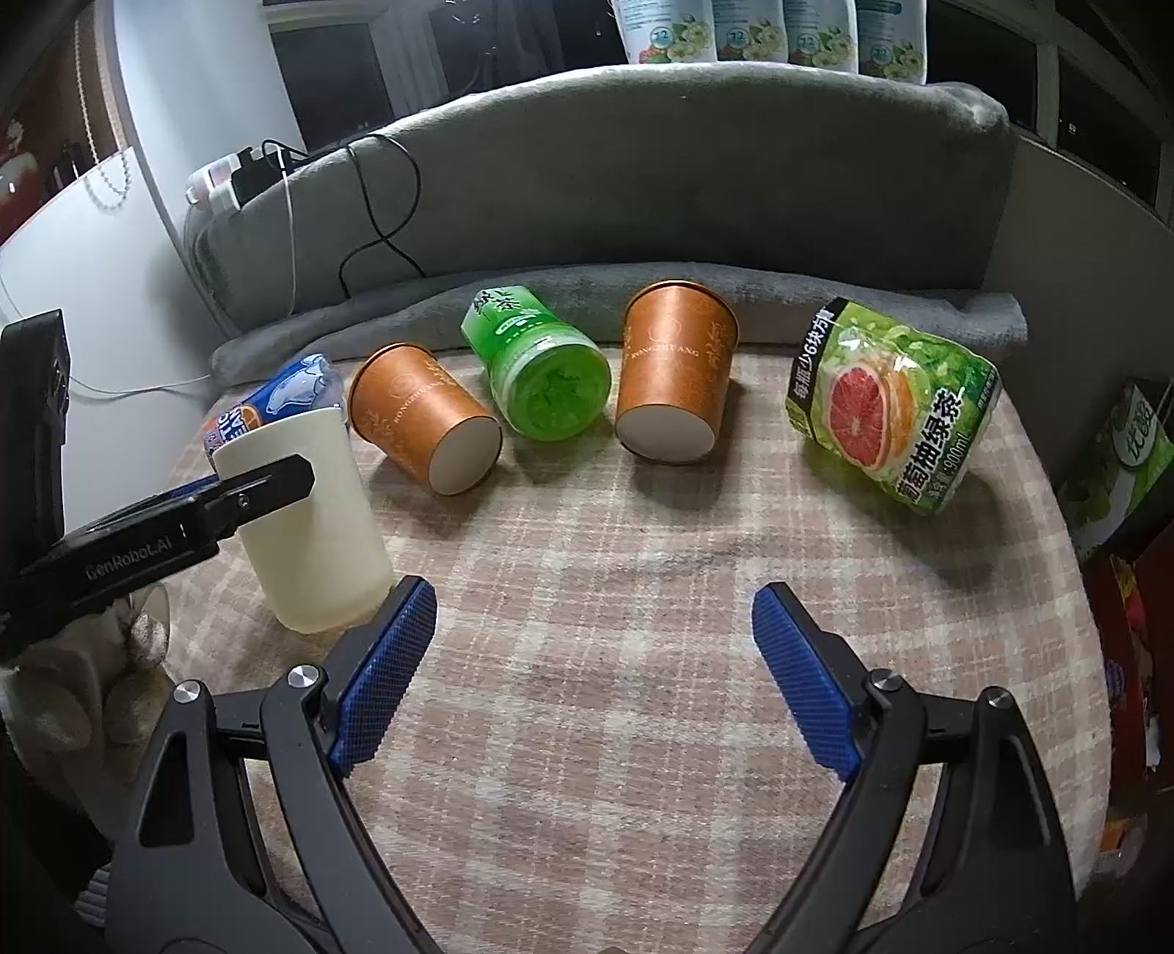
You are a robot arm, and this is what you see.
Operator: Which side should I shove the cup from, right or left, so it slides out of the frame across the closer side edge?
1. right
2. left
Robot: 1. right
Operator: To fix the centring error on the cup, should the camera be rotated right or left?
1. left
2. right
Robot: 1. left
